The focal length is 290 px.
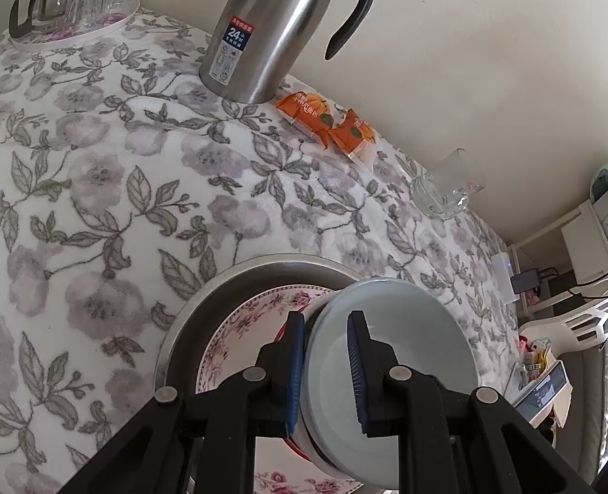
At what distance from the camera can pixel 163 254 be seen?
0.783 feet

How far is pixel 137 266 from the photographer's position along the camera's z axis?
0.221m

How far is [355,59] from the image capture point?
0.433m

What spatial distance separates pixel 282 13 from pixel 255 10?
0.107 ft

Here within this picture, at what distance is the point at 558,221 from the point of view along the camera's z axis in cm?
53.7

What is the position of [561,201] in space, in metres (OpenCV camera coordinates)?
(0.678, -0.121, 0.524)

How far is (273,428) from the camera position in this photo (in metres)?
0.065

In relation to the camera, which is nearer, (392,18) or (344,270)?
(344,270)

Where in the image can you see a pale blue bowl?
[398, 345]

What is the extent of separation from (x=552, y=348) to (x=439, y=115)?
73.8 cm

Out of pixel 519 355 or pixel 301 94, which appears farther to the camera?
pixel 519 355

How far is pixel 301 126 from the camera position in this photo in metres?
0.387

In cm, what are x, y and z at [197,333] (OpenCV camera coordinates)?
(-7.2, 5.8, 17.8)

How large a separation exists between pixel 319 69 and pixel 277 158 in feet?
0.861

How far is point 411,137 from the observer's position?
53.8 cm

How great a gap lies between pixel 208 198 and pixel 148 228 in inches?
2.84

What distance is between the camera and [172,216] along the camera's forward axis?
25.6cm

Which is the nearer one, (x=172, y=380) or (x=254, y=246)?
(x=172, y=380)
